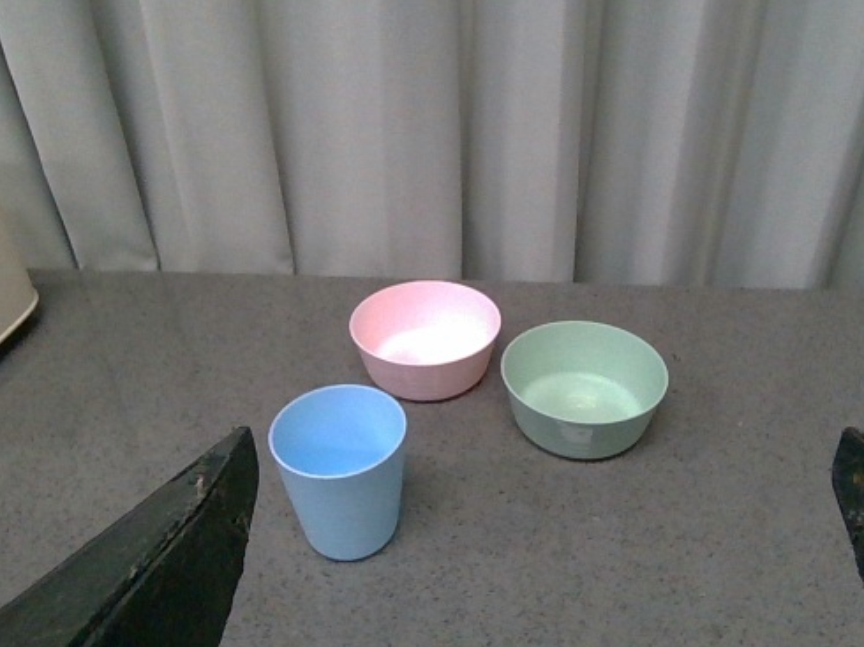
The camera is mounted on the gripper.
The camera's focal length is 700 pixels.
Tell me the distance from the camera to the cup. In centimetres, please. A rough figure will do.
approx. 44cm

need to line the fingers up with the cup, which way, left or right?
left

